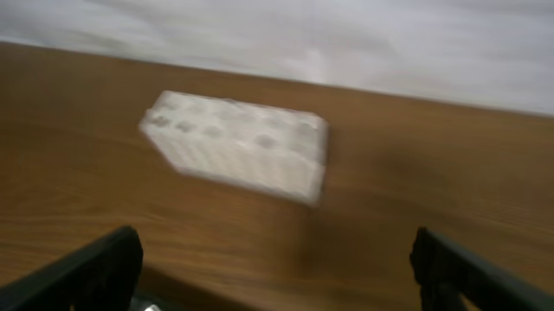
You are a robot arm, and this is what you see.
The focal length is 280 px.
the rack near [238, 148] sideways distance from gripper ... left by 0.04 m
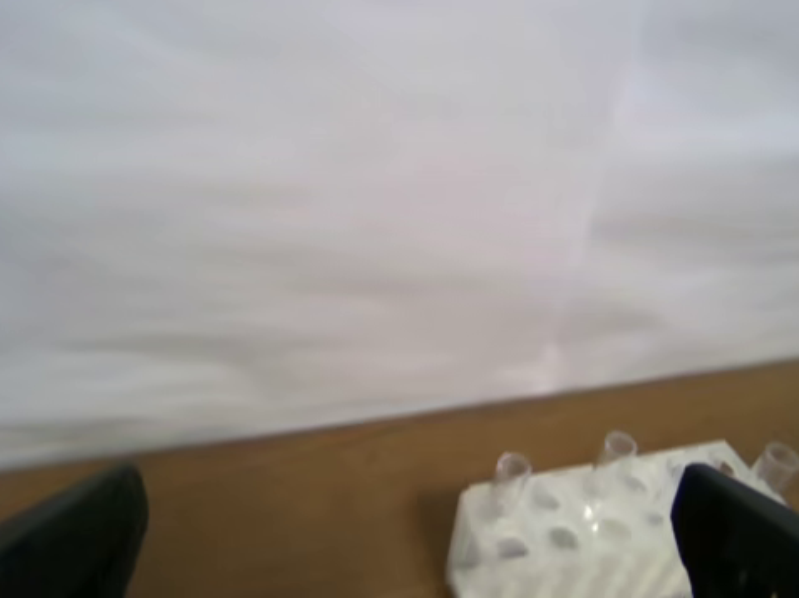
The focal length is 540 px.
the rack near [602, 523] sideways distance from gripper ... right by 0.09 m
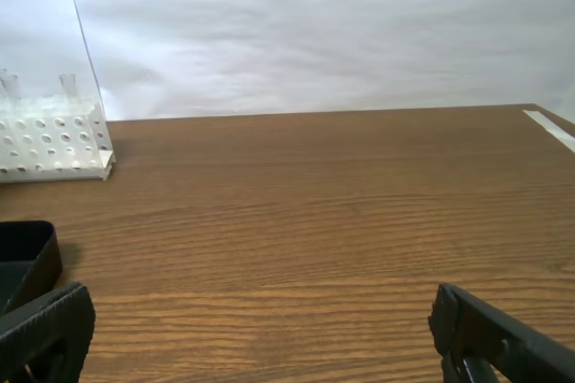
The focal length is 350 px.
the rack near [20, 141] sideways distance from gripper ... left by 0.29 m
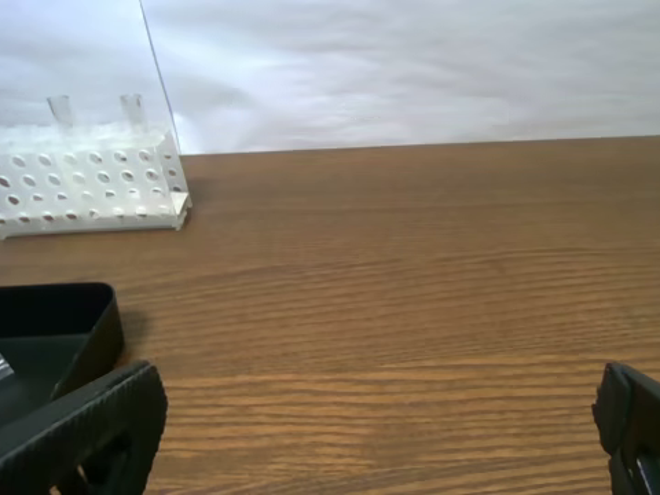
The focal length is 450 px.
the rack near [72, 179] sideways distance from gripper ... left by 0.29 m
